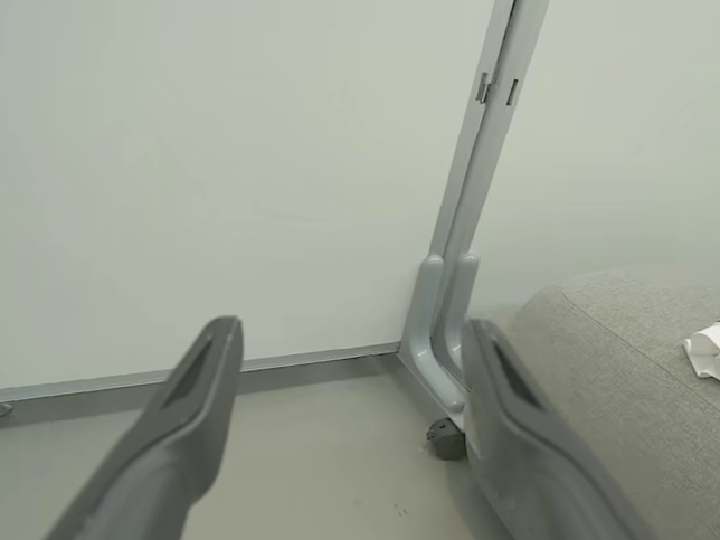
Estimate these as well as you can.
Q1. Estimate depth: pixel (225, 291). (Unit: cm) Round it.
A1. 71 centimeters

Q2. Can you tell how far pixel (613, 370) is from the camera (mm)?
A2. 499 millimeters

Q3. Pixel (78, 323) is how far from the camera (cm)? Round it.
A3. 64 centimeters

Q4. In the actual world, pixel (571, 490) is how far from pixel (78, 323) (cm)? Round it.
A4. 68 centimeters

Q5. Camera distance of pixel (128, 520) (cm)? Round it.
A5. 6 centimeters

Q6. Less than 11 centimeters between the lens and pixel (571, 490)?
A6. yes

